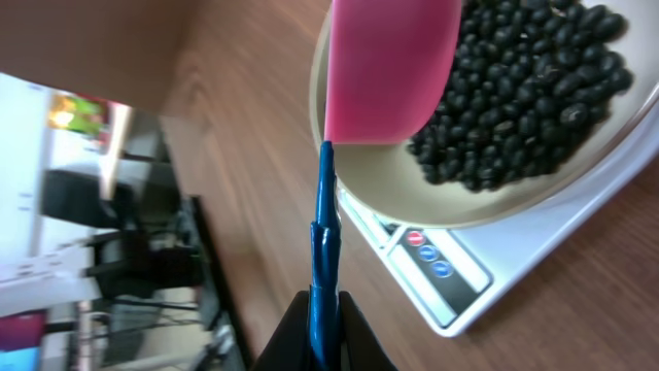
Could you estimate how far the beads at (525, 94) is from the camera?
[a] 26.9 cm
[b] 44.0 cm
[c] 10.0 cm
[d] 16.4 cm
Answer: d
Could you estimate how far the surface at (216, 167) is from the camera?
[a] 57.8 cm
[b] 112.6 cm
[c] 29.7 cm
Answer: a
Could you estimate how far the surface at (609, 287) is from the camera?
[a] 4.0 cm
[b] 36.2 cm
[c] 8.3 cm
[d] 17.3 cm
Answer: d
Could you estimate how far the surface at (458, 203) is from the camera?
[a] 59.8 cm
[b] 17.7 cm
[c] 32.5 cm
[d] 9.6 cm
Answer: b
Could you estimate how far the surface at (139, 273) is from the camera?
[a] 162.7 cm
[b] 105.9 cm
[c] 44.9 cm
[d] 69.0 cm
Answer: c
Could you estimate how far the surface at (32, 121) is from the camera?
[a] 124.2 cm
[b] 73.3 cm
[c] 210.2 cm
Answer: c
